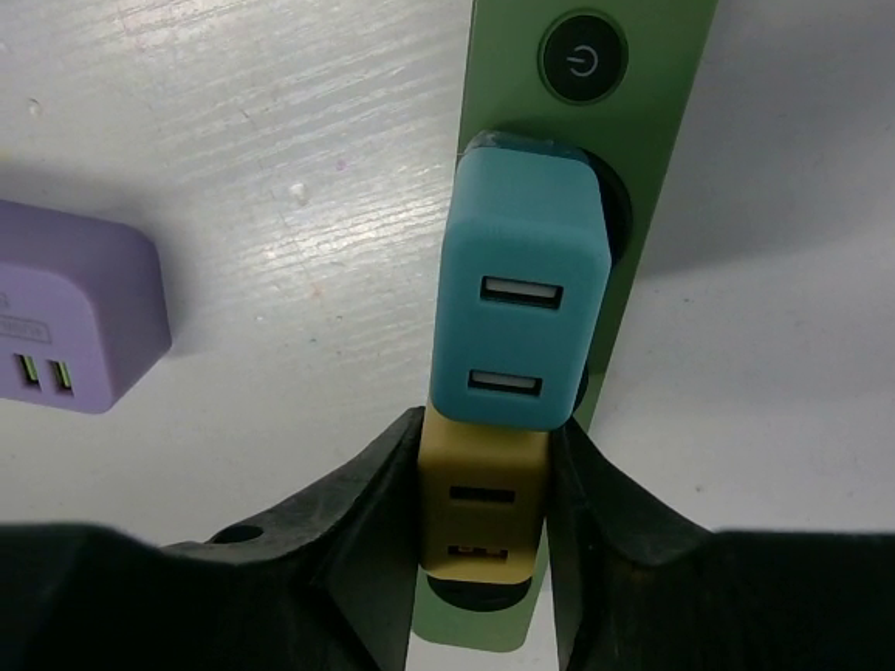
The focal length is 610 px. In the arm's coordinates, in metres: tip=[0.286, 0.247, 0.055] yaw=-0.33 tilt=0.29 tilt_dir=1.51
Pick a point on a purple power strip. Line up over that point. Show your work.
Purple power strip: at (84, 323)
Going straight down, the gripper lands at: (503, 320)
Offset right in the image ≈ -0.110 m
Offset up in the image ≈ 0.014 m
Image right, in the arm's axes = (cos(yaw), sin(yaw)) = (cos(-0.33), sin(-0.33)) = (0.946, -0.324)
Image up, in the arm's axes = (-sin(yaw), cos(yaw)) = (0.324, 0.946)
Move = offset right · image right + offset up · image up = -0.110 · (0.946, -0.324) + 0.014 · (0.324, 0.946) = (-0.100, 0.049) m
New position = tip + move = (0.286, 0.247) + (-0.100, 0.049) = (0.186, 0.296) m
Length of the move = √((-0.100)² + 0.049²) = 0.111 m
Lined up before moving (within 0.02 m)? 0.111 ≥ 0.02, so no
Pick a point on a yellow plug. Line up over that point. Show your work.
Yellow plug: at (473, 467)
Going straight down, the gripper lands at: (503, 320)
Offset right in the image ≈ 0.003 m
Offset up in the image ≈ 0.023 m, after correcting for the viewing angle (in raw pixels, the point is below the landing spot)
Image right, in the arm's axes = (cos(yaw), sin(yaw)) = (cos(-0.33), sin(-0.33)) = (0.946, -0.324)
Image up, in the arm's axes = (-sin(yaw), cos(yaw)) = (0.324, 0.946)
Move = offset right · image right + offset up · image up = 0.003 · (0.946, -0.324) + 0.023 · (0.324, 0.946) = (0.010, 0.021) m
New position = tip + move = (0.286, 0.247) + (0.010, 0.021) = (0.296, 0.268) m
Length of the move = √(0.010² + 0.021²) = 0.023 m
Lined up before moving (within 0.02 m)? 0.023 ≥ 0.02, so no
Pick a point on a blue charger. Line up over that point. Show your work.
Blue charger: at (524, 258)
Going straight down, the gripper lands at: (503, 320)
Offset right in the image ≈ 0.010 m
Offset up in the image ≈ 0.055 m
Image right, in the arm's axes = (cos(yaw), sin(yaw)) = (cos(-0.33), sin(-0.33)) = (0.946, -0.324)
Image up, in the arm's axes = (-sin(yaw), cos(yaw)) = (0.324, 0.946)
Move = offset right · image right + offset up · image up = 0.010 · (0.946, -0.324) + 0.055 · (0.324, 0.946) = (0.027, 0.049) m
New position = tip + move = (0.286, 0.247) + (0.027, 0.049) = (0.313, 0.296) m
Length of the move = √(0.027² + 0.049²) = 0.056 m
Lined up before moving (within 0.02 m)? 0.056 ≥ 0.02, so no
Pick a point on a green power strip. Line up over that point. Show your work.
Green power strip: at (582, 61)
Going straight down, the gripper lands at: (503, 320)
Offset right in the image ≈ 0.018 m
Offset up in the image ≈ 0.079 m
Image right, in the arm's axes = (cos(yaw), sin(yaw)) = (cos(-0.33), sin(-0.33)) = (0.946, -0.324)
Image up, in the arm's axes = (-sin(yaw), cos(yaw)) = (0.324, 0.946)
Move = offset right · image right + offset up · image up = 0.018 · (0.946, -0.324) + 0.079 · (0.324, 0.946) = (0.043, 0.069) m
New position = tip + move = (0.286, 0.247) + (0.043, 0.069) = (0.329, 0.316) m
Length of the move = √(0.043² + 0.069²) = 0.081 m
Lined up before moving (within 0.02 m)? 0.081 ≥ 0.02, so no
